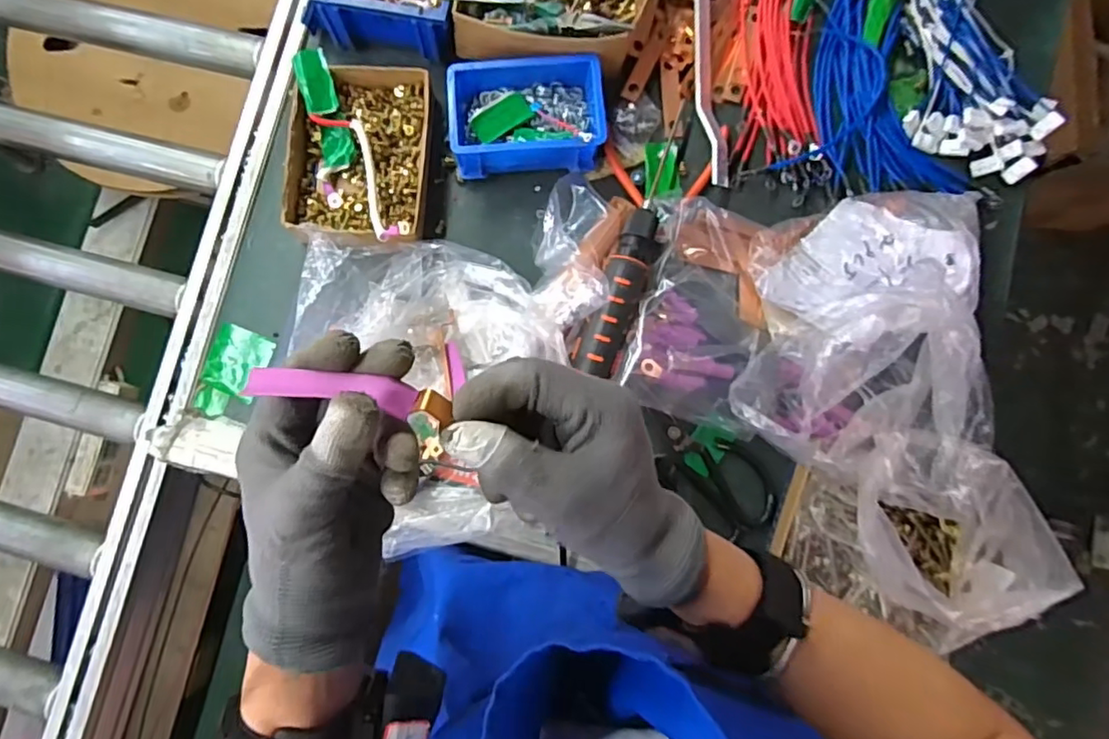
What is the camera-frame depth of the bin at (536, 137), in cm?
59.1
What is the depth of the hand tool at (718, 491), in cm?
57.0
